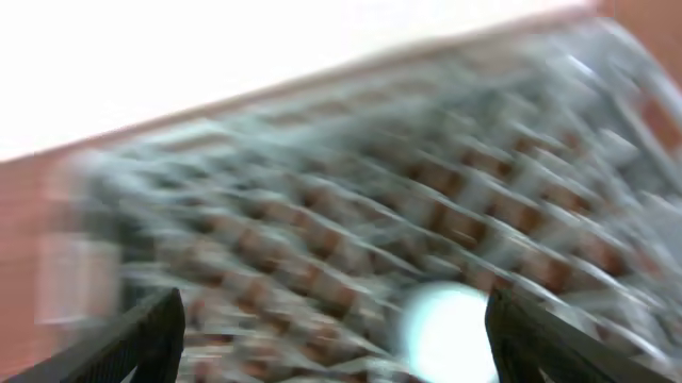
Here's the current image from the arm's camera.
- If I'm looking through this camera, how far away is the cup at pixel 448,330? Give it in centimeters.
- About 30 cm.
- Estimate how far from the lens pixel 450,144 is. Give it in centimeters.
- About 35 cm.
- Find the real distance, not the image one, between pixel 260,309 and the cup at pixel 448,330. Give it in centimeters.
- About 17 cm.
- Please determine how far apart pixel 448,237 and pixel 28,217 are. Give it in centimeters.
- About 46 cm.
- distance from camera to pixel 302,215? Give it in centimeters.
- About 34 cm.
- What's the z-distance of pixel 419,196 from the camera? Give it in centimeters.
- About 34 cm.
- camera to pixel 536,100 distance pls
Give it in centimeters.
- About 36 cm.
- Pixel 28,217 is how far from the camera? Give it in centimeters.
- About 38 cm.
